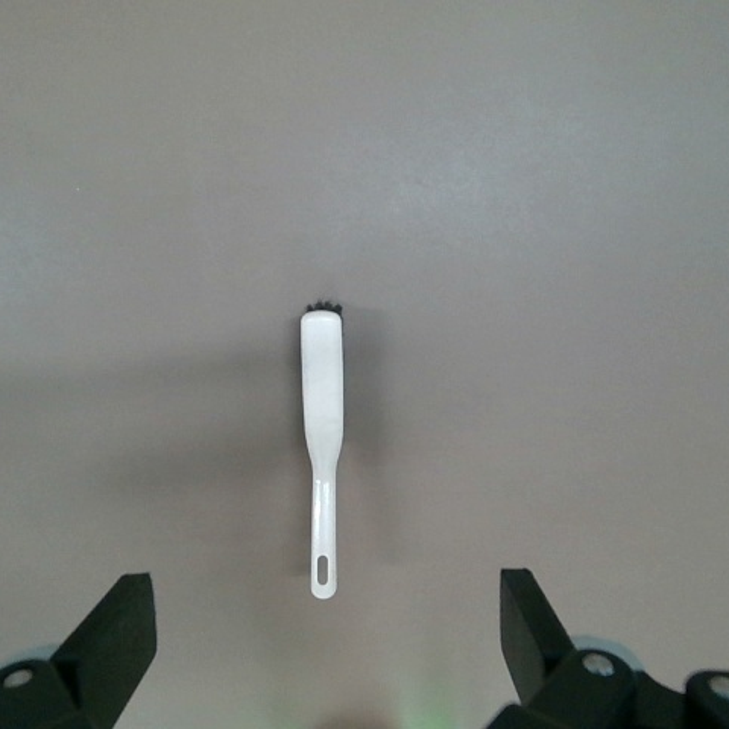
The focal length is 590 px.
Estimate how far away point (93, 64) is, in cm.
55.1
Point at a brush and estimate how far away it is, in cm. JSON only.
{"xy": [321, 409], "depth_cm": 55.6}
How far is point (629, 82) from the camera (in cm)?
54.8
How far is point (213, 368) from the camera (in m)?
0.61
